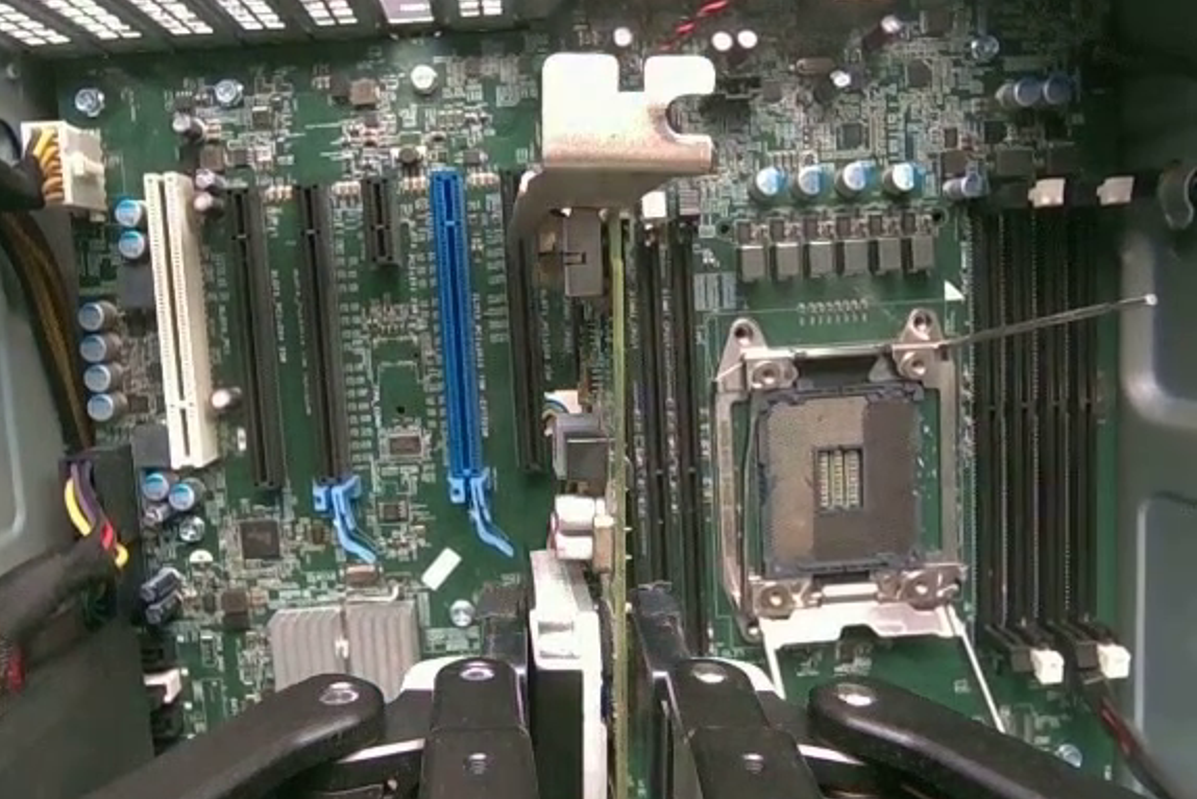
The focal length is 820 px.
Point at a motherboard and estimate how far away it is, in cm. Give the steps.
Pixel: (384, 386)
Endpoints: (87, 361), (1113, 350)
Size in pixels = √((1113 − 87)² + (361 − 350)²) = 1026 px
Actual size ≈ 31.7 cm
Distance = focal length × actual size ÷ size in pixels = 820 × 31.7 ÷ 1026 = 25.3 cm
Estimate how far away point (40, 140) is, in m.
0.216
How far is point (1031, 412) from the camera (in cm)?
25.4
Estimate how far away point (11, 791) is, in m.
0.175
